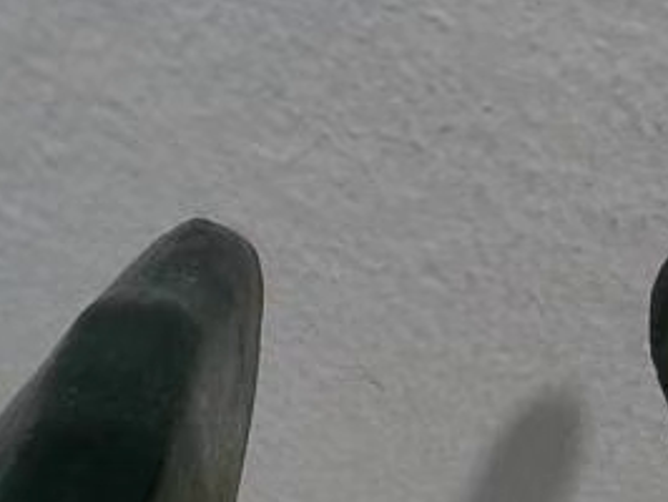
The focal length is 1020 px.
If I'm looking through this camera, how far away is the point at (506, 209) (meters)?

0.125 m or so.

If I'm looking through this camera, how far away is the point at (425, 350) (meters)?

0.149 m or so.

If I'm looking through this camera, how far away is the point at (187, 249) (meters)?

0.111 m or so.

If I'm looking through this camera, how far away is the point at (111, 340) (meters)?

0.076 m or so.

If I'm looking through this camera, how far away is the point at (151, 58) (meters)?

0.136 m or so.

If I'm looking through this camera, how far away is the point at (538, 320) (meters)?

0.135 m or so.

